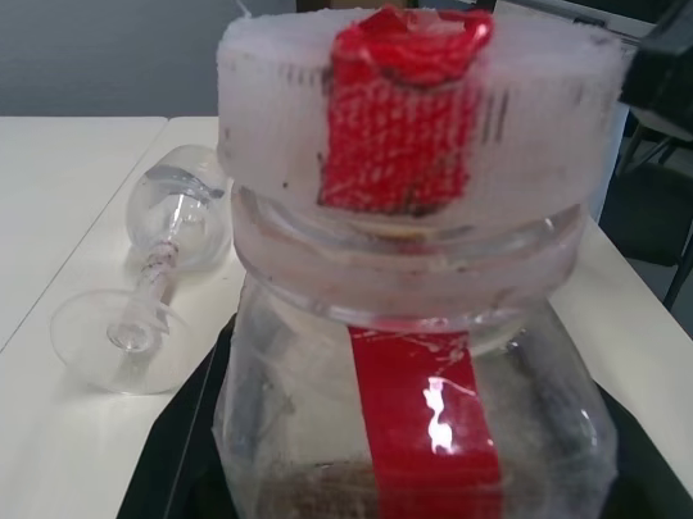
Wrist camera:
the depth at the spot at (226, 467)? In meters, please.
0.063 m
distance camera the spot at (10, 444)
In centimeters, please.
24.1 cm
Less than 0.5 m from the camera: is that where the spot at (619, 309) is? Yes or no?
yes
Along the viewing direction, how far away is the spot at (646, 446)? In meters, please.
0.067 m
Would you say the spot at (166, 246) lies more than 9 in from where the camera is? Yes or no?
yes
